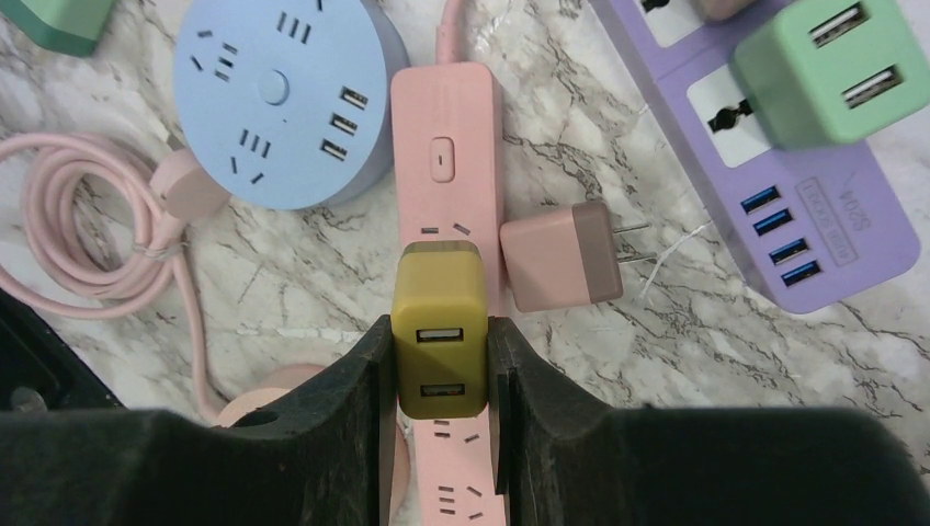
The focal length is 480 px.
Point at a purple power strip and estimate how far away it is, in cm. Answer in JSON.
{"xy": [850, 224], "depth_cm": 16.5}
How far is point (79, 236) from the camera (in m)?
0.29
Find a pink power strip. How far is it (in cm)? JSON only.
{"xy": [446, 93], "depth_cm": 19.2}
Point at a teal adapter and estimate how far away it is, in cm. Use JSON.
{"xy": [831, 68], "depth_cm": 12.0}
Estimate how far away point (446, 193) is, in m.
0.20
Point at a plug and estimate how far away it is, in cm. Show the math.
Position in the image: (559, 243)
Edges: (569, 208), (588, 304)
Span in the image = √((588 − 569)² + (304 − 208)²) = 98 px
Real span ≈ 4.0 cm
Distance = focal length × real span / span in the image = 480 × 4.0 / 98 = 19.6 cm
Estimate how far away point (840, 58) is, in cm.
11.9
